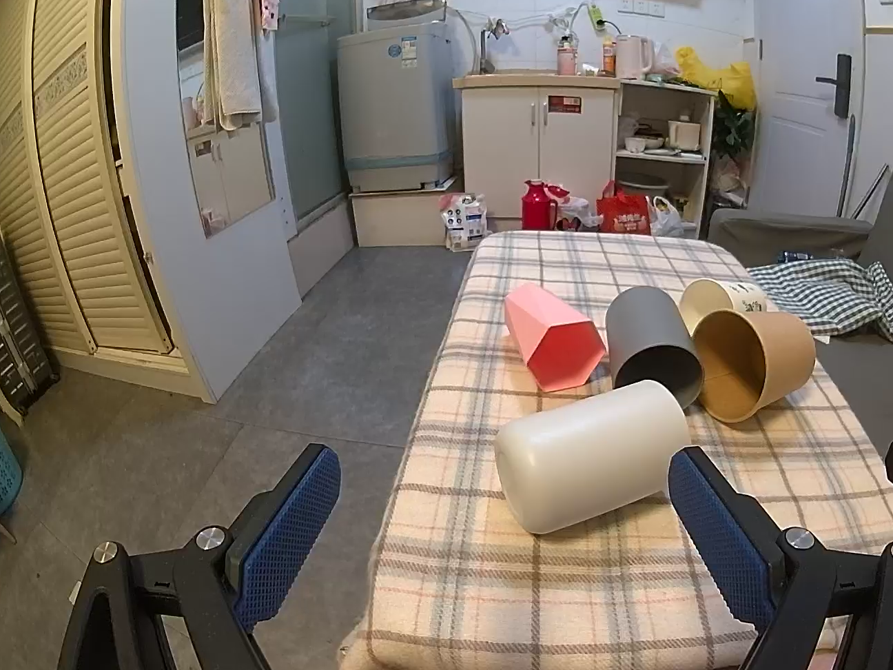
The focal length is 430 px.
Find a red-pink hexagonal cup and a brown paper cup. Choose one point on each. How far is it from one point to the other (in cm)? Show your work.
Red-pink hexagonal cup: pixel (559, 342), depth ≈ 32.4 cm
Brown paper cup: pixel (750, 374), depth ≈ 34.3 cm
Offset in the image plane ≈ 18.9 cm
Depth offset = 34.3 − 32.4 = 1.9 cm
Straight-line distance = √(offset in the image plane² + depth offset²) = √(18.9² + 1.9²) = 19.0 cm
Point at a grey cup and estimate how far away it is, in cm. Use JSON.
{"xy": [650, 342], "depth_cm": 28.7}
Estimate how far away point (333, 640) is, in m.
0.55
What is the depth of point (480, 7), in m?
1.76
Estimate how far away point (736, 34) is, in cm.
162.0
